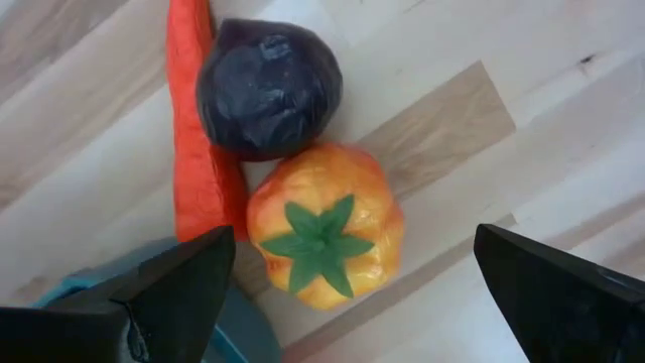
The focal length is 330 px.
<question>In image terms, which way, right or left, should the gripper shift to go from the red pepper located at x=212, y=196 over to the orange round toy fruit located at x=326, y=222?
A. right B. left</question>
<answer>A. right</answer>
<question>If a box is put right beside the red pepper located at x=212, y=196 on its left-hand side in the picture, is it horizontally closer to the orange round toy fruit located at x=326, y=222 than the red pepper located at x=212, y=196 is?
A. yes B. no</question>
<answer>B. no</answer>
